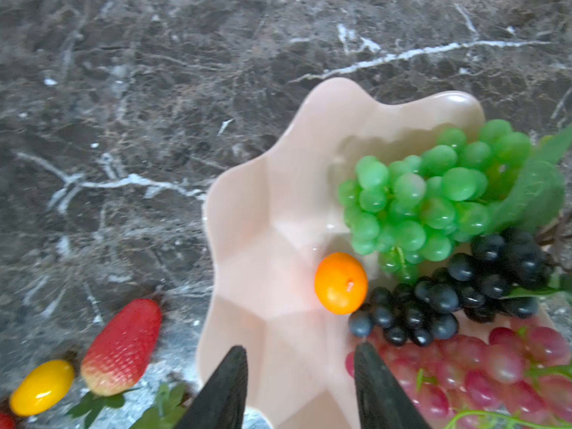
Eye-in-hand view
Checking: how far is point 181,158 from my camera right now, in inches? No need to be exact. 8
Next, the distance between point 450,231 and the fruit bowl located at 265,233. [inches] No need to be exact. 5
What distance separates the fruit bowl located at 265,233 from the camera, in inches? No need to be exact. 7
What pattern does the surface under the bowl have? Dark marble with white veins
At what distance from the camera does point 133,56 appear, in inches? No need to be exact. 9
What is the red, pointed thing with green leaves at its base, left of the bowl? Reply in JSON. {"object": "strawberry"}
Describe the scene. A pale pink, wavy-edged bowl sits on a dark marbled surface, holding bunches of green, black and reddish grapes and a small orange fruit. More small fruits, one red and one yellow, lie outside it at the lower left. Two dark gripper fingers reach in from the bottom edge.
